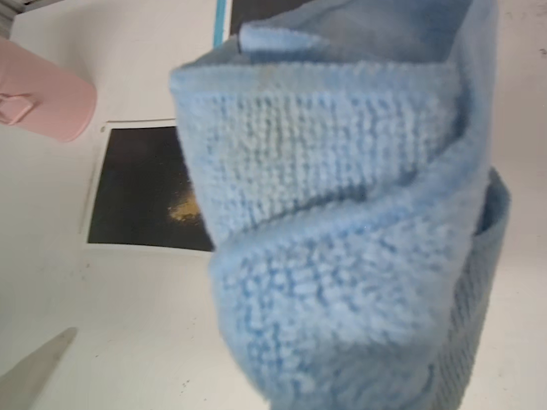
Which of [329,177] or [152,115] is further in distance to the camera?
[152,115]

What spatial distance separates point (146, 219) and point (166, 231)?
0.03 meters

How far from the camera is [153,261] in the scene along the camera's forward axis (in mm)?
409

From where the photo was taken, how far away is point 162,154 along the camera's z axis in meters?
0.44

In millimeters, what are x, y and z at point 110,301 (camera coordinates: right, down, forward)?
(-177, 101, 430)

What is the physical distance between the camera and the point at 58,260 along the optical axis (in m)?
0.49

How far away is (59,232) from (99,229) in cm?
7.2

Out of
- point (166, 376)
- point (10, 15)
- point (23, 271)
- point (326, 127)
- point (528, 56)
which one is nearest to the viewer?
point (326, 127)

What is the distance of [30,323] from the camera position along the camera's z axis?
19.39 inches

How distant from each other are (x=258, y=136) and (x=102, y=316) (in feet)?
1.43

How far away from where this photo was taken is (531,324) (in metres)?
0.21

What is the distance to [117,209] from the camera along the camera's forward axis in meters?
0.46

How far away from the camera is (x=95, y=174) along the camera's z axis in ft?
1.61

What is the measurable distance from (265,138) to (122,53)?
53.6 centimetres

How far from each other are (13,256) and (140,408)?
294 mm

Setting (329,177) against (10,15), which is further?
(10,15)

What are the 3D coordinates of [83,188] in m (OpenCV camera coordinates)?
(-0.236, -0.021, 0.496)

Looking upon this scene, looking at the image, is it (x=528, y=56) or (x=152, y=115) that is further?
(x=152, y=115)

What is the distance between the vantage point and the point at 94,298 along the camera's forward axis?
1.457ft

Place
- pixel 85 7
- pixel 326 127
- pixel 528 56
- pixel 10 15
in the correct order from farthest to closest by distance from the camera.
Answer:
pixel 10 15, pixel 85 7, pixel 528 56, pixel 326 127

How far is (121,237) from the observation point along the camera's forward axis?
442mm

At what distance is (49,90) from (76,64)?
0.11 meters

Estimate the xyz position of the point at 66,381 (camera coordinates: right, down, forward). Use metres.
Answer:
(-0.225, 0.185, 0.441)
